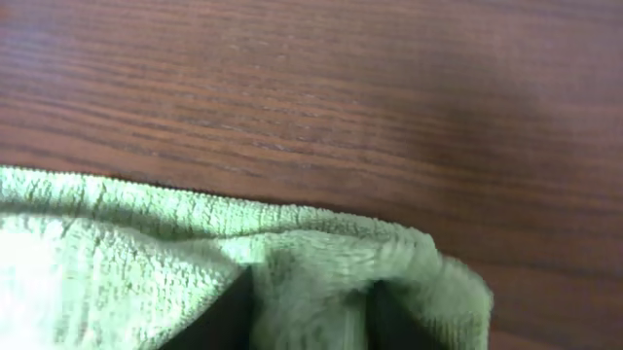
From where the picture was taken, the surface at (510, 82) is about 16cm away.
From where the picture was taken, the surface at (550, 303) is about 12cm away.
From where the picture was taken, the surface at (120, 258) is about 12cm away.
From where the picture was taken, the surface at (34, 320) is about 12cm away.
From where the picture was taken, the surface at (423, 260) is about 11cm away.
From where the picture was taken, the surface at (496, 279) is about 13cm away.
